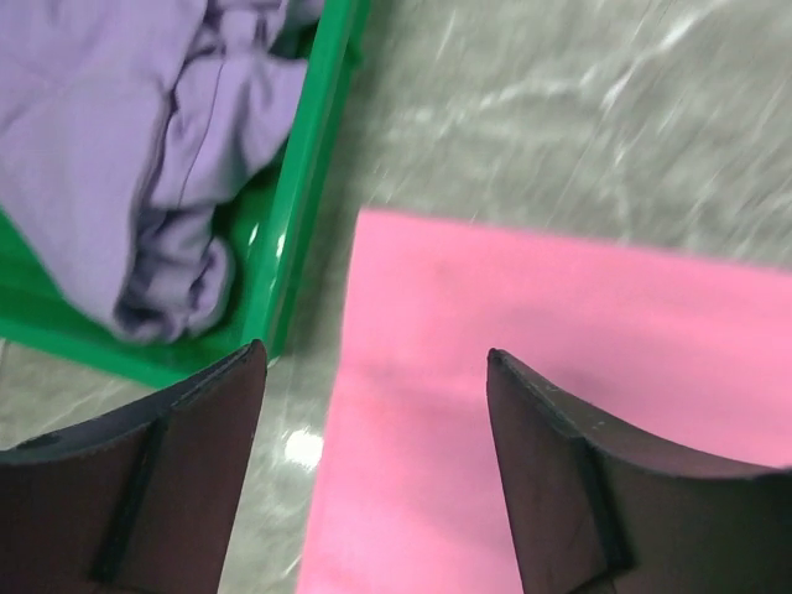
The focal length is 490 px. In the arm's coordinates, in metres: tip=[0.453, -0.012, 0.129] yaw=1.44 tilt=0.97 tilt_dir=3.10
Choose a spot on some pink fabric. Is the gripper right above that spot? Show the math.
Pink fabric: pixel (675, 343)
Where the gripper would land: (410, 350)
Offset right in the image ≈ 0.134 m
Offset up in the image ≈ 0.007 m
Image right, in the arm's axes = (cos(yaw), sin(yaw)) = (cos(1.44), sin(1.44)) = (0.130, 0.991)
Image up, in the arm's axes = (-sin(yaw), cos(yaw)) = (-0.991, 0.130)
Move = offset right × image right + offset up × image up = 0.134 × (0.130, 0.991) + 0.007 × (-0.991, 0.130) = (0.010, 0.134) m
New position = tip + move = (0.453, -0.012) + (0.010, 0.134) = (0.463, 0.122) m
Length of the move = √(0.010² + 0.134²) = 0.134 m
Lined up (within 0.02 m)? 0.134 ≥ 0.02, so no
